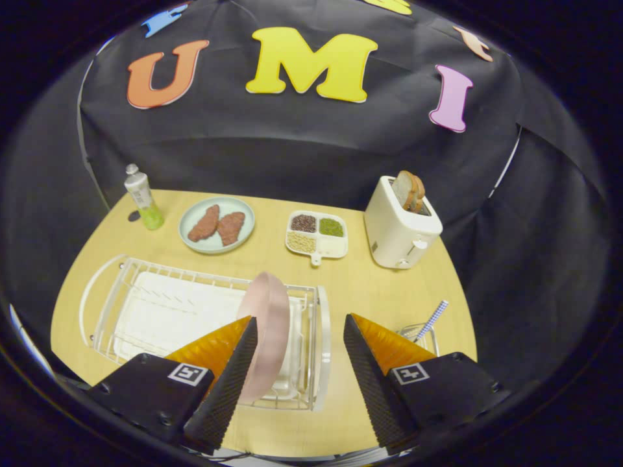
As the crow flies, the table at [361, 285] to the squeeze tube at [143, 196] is 60.5 centimetres.
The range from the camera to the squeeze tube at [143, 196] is 39.6 centimetres.
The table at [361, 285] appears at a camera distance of 46.6 centimetres.
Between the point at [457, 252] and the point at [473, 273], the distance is 17.1 centimetres.
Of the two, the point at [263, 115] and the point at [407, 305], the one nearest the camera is the point at [407, 305].
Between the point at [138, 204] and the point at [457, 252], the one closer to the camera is the point at [138, 204].
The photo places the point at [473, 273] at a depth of 72.6 centimetres.
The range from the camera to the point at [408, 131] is 52.5 centimetres.
